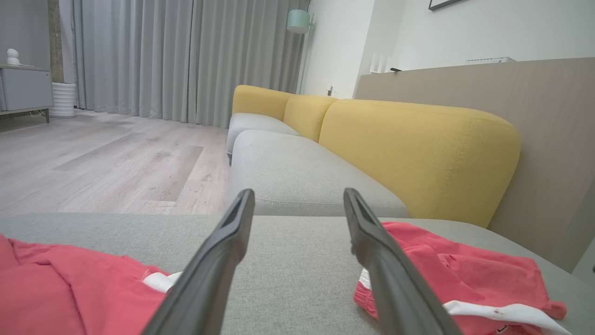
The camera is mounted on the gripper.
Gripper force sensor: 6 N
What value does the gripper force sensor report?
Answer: 6 N
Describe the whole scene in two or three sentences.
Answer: Two dark gripper fingers point into a bright living room, above a grey cushioned surface with red cloth items on the left and right. Beyond them is a sofa with grey seats and a yellow back, beside a wood-look wall panel. In the background are a pale wooden floor, grey curtains, a floor lamp and a low cabinet next to a white ribbed pot.
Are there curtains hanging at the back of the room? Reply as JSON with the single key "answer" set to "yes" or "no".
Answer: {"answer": "yes"}
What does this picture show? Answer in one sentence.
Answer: A two-fingered gripper is held over a grey upholstered surface with red and white fabric items on it, in a room with a yellow and grey sofa.
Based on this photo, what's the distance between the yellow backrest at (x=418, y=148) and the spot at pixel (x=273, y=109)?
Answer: From the yellow backrest at (x=418, y=148) to the spot at pixel (x=273, y=109) it is 2.15 m.
